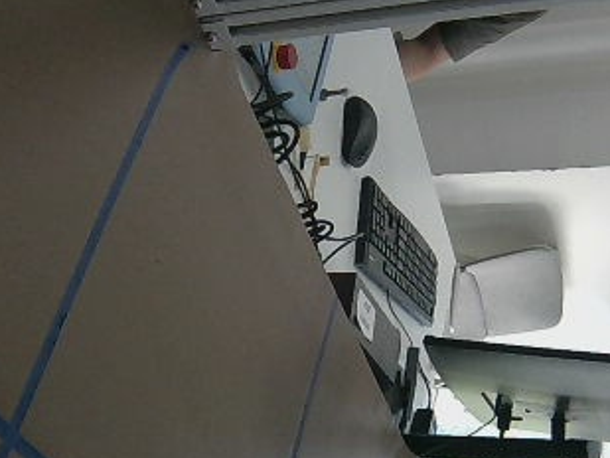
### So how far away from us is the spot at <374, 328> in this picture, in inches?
50.6 in

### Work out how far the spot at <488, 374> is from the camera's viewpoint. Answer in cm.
131.1 cm

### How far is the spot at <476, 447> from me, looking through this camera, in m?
1.435 m

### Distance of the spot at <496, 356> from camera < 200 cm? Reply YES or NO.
YES

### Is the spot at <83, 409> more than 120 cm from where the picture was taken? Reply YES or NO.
NO

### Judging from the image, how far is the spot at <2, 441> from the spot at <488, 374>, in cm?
91.3 cm

